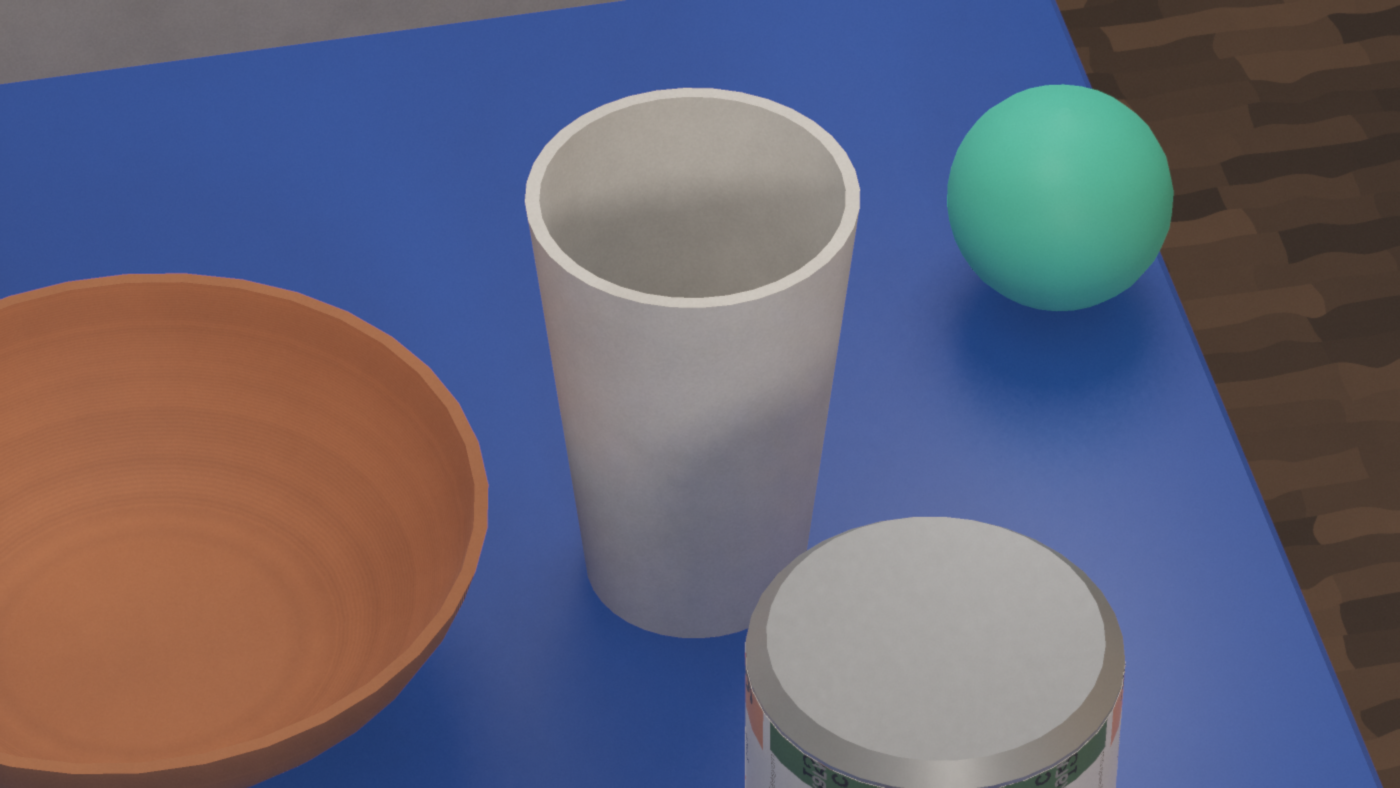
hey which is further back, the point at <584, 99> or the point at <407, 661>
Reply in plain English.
Of the point at <584, 99> and the point at <407, 661>, the one farther from the camera is the point at <584, 99>.
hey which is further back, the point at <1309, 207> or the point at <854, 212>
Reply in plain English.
Of the point at <1309, 207> and the point at <854, 212>, the one farther from the camera is the point at <1309, 207>.
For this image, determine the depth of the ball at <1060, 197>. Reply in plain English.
The depth of the ball at <1060, 197> is 46.0in.
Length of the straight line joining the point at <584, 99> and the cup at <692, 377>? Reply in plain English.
The direct distance between the point at <584, 99> and the cup at <692, 377> works out to 8.6in.
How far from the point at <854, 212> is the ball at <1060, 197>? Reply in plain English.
The Euclidean distance from the ball at <1060, 197> to the point at <854, 212> measures 4.5in.
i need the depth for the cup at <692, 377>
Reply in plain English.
Along the camera's viewing axis, the cup at <692, 377> is 41.7in out.
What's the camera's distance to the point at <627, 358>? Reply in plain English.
The depth of the point at <627, 358> is 41.7in.
